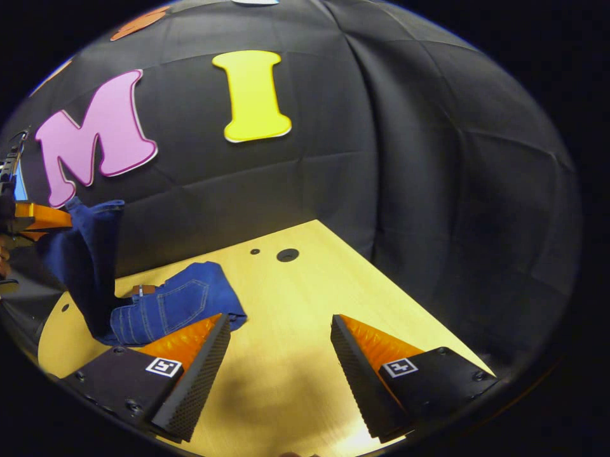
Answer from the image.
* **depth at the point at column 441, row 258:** 0.54 meters.
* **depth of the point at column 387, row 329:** 0.25 meters.
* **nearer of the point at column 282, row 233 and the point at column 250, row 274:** The point at column 250, row 274.
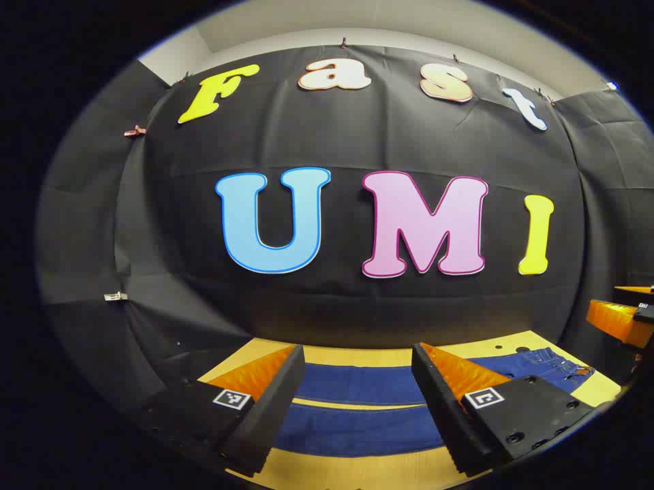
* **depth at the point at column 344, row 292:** 0.59 meters.
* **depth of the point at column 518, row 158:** 0.43 meters.
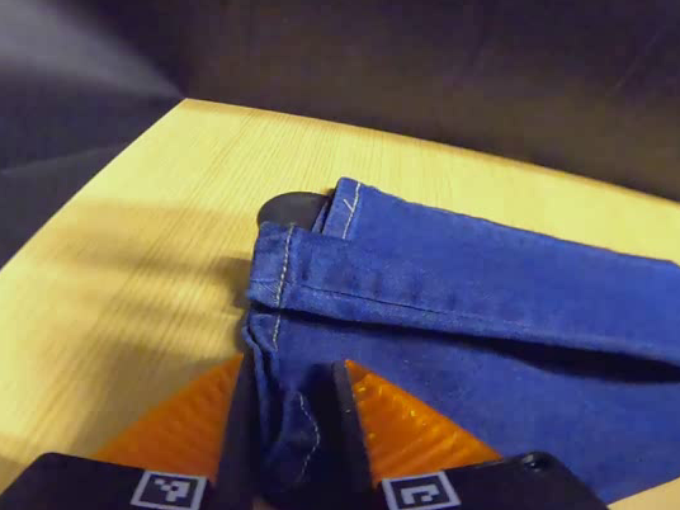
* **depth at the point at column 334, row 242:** 0.18 meters.
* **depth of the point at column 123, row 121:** 0.29 meters.
